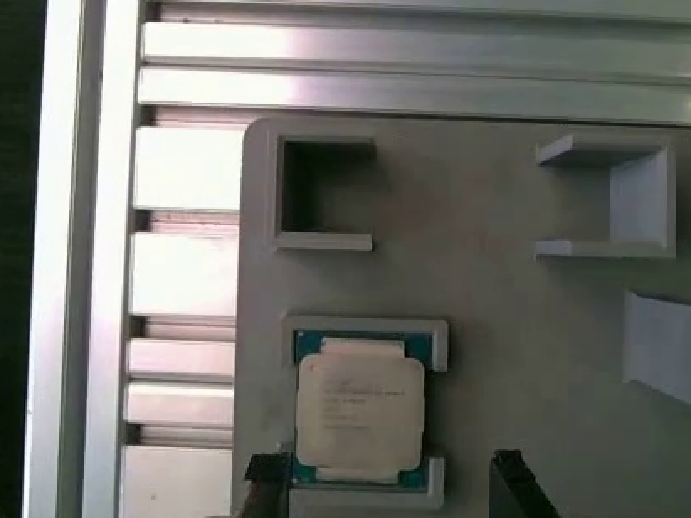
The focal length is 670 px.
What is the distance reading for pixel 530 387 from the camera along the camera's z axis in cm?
24.5

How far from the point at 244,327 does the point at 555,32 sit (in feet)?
0.527

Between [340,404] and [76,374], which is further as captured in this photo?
[76,374]

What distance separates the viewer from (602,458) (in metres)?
0.246

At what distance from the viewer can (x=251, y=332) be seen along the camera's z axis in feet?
0.802

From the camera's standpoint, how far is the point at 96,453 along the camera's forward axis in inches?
10.02

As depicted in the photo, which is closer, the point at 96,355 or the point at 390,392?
the point at 390,392

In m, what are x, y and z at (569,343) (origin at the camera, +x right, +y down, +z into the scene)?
(0.081, 0.031, 0.244)

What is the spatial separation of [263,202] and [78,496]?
0.433 feet

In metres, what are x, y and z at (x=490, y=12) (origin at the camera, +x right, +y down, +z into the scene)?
(0.055, -0.094, 0.248)

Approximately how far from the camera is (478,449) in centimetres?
24.5

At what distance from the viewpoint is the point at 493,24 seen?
9.77 inches

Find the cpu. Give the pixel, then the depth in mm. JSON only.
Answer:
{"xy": [360, 412], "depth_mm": 230}

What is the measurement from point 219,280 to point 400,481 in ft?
0.320

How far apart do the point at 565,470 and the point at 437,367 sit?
64mm

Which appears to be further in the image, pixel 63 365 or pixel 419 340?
pixel 63 365

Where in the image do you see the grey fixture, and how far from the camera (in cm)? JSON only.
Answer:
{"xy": [522, 362], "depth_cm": 24.4}

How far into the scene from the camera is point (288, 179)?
216 millimetres

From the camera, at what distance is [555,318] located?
24.4cm
